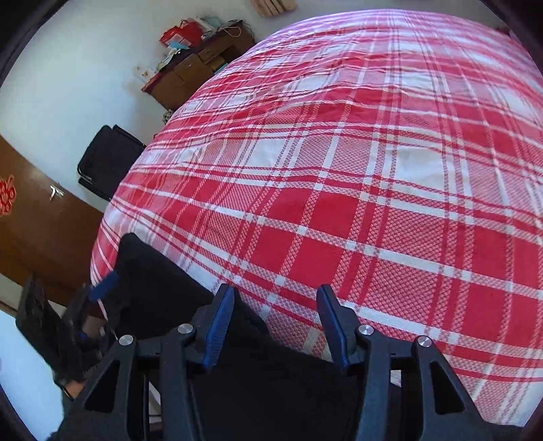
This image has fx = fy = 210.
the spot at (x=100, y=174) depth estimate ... 129 centimeters
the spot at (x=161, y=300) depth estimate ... 19 centimeters
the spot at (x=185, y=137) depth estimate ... 37 centimeters
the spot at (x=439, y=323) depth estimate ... 9 centimeters
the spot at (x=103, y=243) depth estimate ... 35 centimeters
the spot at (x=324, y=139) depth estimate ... 19 centimeters
